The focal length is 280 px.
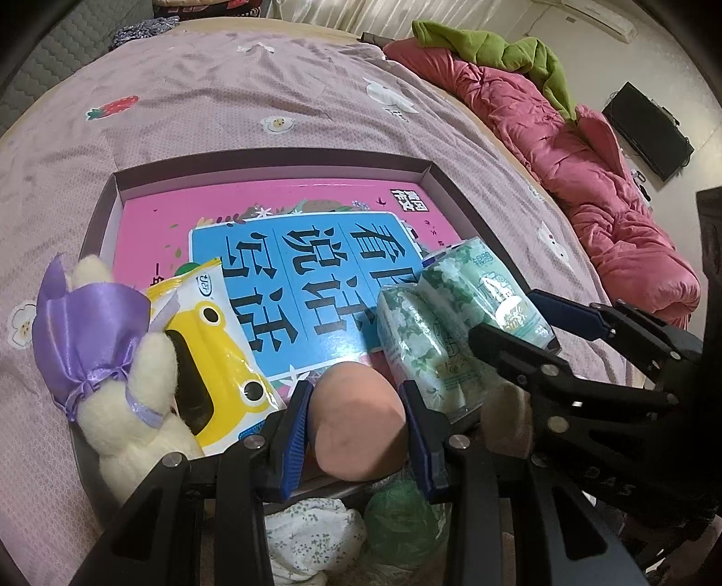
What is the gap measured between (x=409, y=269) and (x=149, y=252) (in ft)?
0.60

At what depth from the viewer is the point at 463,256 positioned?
0.493 ft

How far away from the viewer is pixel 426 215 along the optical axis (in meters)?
0.26

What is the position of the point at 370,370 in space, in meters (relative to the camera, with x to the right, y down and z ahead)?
(0.004, 0.031, 0.110)

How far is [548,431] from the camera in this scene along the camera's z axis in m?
0.06

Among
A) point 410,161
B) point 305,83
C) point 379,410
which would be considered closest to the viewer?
point 379,410

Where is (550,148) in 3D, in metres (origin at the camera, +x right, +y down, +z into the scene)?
(0.528, -0.419, 0.578)

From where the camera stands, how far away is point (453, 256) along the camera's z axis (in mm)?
150

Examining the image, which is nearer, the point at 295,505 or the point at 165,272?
the point at 295,505

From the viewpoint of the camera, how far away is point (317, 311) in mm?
160

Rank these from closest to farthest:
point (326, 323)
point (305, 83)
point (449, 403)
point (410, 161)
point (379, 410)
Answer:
point (379, 410)
point (449, 403)
point (326, 323)
point (410, 161)
point (305, 83)

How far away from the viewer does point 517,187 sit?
0.42 meters

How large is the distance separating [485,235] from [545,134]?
2.245ft

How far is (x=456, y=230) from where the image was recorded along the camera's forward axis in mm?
256

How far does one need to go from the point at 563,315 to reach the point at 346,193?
19.2 centimetres

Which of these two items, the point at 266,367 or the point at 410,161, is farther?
the point at 410,161

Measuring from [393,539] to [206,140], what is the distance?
0.32 m

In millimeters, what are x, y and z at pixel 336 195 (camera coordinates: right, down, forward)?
(-20, -83, 227)

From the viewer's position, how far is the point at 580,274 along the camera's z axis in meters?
0.37

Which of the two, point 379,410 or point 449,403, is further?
point 449,403

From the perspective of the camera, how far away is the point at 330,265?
0.18 meters

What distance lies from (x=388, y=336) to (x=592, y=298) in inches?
15.44

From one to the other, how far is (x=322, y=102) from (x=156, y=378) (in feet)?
1.21
